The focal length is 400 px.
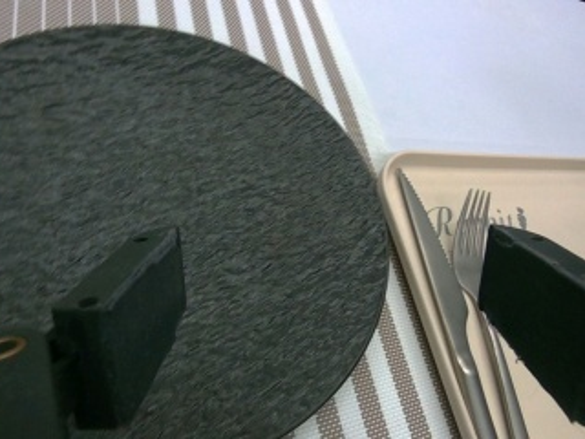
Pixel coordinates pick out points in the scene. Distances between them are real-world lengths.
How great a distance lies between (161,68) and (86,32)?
38mm

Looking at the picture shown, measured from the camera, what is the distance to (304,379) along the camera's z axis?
0.160 metres

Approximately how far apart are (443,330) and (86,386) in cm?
19.1

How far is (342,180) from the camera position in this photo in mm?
217

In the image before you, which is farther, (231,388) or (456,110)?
(456,110)

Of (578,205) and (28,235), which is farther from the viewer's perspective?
(578,205)

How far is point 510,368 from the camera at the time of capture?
0.728 feet

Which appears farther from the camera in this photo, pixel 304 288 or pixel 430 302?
pixel 430 302

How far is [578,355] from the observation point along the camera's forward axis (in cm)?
6.9

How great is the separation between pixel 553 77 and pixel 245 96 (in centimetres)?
38.4

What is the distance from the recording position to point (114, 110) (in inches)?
7.65

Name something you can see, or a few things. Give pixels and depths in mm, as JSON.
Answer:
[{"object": "plate", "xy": [143, 183], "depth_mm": 187}]

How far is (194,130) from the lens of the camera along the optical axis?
210 millimetres

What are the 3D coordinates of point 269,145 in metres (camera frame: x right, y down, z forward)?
(-0.012, -0.041, 0.219)

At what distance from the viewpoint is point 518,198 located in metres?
0.297

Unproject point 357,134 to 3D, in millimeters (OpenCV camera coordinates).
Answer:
(44, -58, 269)

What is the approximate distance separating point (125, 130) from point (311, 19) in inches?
7.58

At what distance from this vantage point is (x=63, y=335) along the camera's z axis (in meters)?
0.063
